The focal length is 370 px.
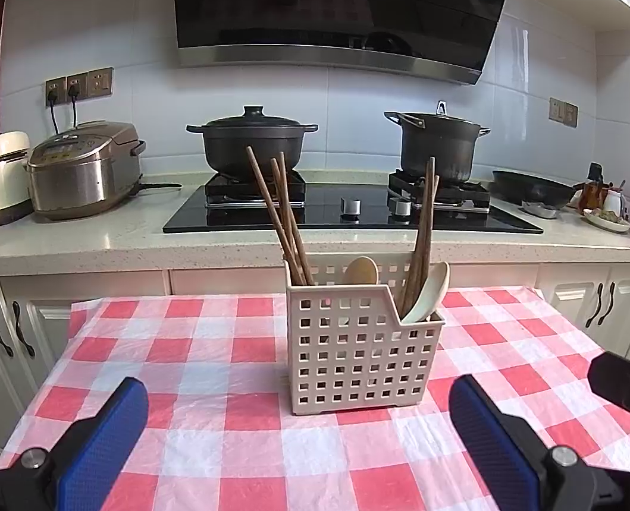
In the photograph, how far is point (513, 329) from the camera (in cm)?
51.9

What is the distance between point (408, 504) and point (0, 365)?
87.5cm

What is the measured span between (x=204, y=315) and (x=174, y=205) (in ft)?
1.270

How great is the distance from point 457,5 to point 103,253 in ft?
3.533

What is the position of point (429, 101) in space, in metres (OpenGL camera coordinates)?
(0.385, 0.519, -1.118)

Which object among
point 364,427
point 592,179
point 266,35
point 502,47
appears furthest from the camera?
point 502,47

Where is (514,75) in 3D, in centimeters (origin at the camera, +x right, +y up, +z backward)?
(75.0, 68.7, -111.4)

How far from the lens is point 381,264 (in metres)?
0.388

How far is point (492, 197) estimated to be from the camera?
1112 mm

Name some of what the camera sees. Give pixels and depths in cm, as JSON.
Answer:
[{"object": "wooden spoon", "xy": [362, 269], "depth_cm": 36.4}, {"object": "counter", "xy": [63, 238], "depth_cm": 59.6}, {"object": "rice cooker", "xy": [86, 174], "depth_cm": 69.3}, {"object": "pale spoon", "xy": [429, 290], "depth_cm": 35.8}, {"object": "red-and-white checked table", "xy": [241, 480], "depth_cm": 26.9}, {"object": "wok", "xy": [532, 187], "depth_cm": 99.5}]

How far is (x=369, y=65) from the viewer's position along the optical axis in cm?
97.3

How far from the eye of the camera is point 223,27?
0.830 m

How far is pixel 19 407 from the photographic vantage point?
2.090 ft

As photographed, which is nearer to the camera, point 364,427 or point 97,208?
point 364,427

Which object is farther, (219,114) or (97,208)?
(219,114)

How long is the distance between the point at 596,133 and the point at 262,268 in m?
1.602

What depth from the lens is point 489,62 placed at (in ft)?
3.570

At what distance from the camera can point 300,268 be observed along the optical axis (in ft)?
1.172
